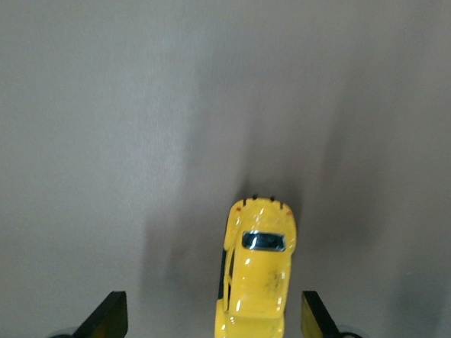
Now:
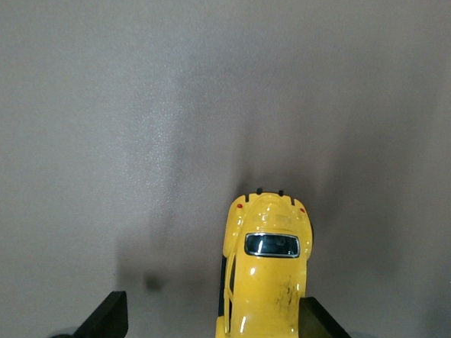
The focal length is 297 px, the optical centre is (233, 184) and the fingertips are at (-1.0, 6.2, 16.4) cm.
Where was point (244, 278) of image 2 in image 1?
[241, 267]
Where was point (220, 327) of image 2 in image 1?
[220, 307]
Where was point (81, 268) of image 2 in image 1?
[104, 256]
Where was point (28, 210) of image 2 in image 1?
[61, 207]
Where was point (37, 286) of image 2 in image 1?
[67, 271]
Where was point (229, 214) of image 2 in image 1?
[230, 215]
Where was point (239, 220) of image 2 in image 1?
[238, 220]
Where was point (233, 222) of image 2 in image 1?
[232, 222]
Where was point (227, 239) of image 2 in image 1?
[227, 236]
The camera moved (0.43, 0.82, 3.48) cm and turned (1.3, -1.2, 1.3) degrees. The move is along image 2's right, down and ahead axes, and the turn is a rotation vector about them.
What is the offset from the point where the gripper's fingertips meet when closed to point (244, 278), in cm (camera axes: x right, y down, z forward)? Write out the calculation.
Same point in image 1: (241, 267)
Lens distortion: small
With the camera's turn undone = (241, 267) rotated by (-1.3, 1.2, -1.3) degrees = (249, 274)
Disparity in x = 249 - 244 = 5 px, too small to triangulate
Depth by eye ~ 13.8 cm
Right of the camera = (x - centre x) * depth / focal length = (244 - 233) * 13.8 / 297 = 0.5 cm
Down from the camera = (y - centre y) * depth / focal length = (278 - 184) * 13.8 / 297 = 4.4 cm
From the fingertips = (right, down, depth) - fingertips = (0.5, 4.4, 13.8) - (-1.0, 6.2, 16.4) = (1.5, -1.8, -2.6) cm
Between the fingers? no
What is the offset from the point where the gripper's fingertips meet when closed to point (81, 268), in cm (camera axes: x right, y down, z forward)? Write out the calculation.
Same point in image 1: (104, 256)
Lens distortion: small
With the camera's turn undone = (104, 256) rotated by (-1.3, 1.2, -1.3) degrees = (112, 265)
Disparity in x = 112 - 81 = 31 px
Pixels from centre = 112 - 233 = -121 px
Depth = (focal length * move right - pixels from centre * move ahead) / disparity = (297 * 0.43 - (-121) * 3.48) / 31 = (127.71 - (-421.08)) / 31 = 548.79 / 31 = 17.7 cm
Right of the camera = (x - centre x) * depth / focal length = (81 - 233) * 17.7 / 297 = -9.1 cm
Down from the camera = (y - centre y) * depth / focal length = (268 - 184) * 17.7 / 297 = 5.0 cm
From the fingertips = (right, down, depth) - fingertips = (-9.1, 5.0, 17.7) - (-1.0, 6.2, 16.4) = (-8.1, -1.2, 1.3) cm
Between the fingers? no
